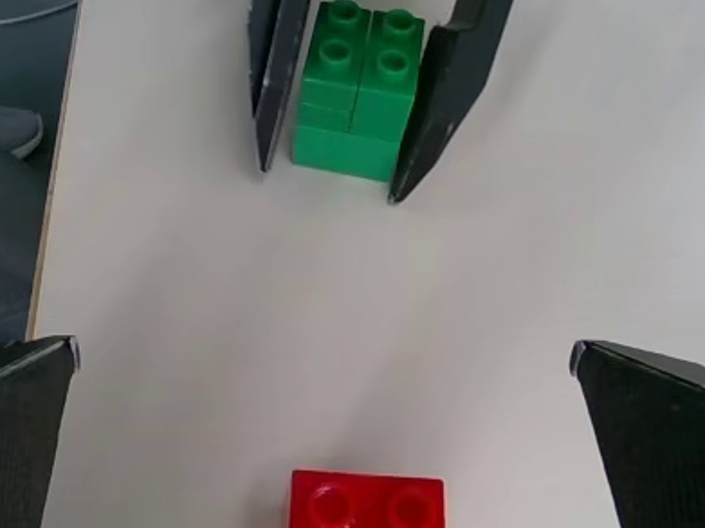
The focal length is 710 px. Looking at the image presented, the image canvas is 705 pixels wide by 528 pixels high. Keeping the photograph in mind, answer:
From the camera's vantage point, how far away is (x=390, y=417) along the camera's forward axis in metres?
0.185

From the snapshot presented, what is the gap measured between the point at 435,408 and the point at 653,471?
107 mm

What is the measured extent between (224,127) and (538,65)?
116mm

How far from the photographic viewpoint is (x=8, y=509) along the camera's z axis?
0.233 ft

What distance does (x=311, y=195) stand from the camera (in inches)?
8.75

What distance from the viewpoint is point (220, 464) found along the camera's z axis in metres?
0.171

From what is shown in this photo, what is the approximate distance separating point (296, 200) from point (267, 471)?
85 millimetres

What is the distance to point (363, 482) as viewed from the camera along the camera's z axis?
14.5 cm

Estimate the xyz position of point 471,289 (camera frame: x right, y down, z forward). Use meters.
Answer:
(0.034, 0.008, 0.212)

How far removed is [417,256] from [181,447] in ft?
0.293

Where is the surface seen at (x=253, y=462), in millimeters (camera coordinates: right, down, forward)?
(-25, 49, 173)

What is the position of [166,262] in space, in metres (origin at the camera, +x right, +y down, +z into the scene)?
(-0.053, 0.000, 0.201)

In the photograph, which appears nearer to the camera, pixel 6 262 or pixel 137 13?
pixel 137 13

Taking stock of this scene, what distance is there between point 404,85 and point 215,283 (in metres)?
0.075

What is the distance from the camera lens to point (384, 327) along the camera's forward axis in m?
0.201

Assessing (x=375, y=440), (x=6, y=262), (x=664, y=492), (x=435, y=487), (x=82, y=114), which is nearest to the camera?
(x=664, y=492)

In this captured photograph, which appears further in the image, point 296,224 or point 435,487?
point 296,224

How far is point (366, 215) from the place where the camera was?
0.726 ft

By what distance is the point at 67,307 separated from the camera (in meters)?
0.187

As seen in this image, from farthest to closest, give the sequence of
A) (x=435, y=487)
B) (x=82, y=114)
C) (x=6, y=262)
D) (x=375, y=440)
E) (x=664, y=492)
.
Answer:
(x=6, y=262) → (x=82, y=114) → (x=375, y=440) → (x=435, y=487) → (x=664, y=492)

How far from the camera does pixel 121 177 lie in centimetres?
21.3

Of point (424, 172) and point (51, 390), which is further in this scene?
point (424, 172)

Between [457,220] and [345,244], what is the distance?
3.7 cm
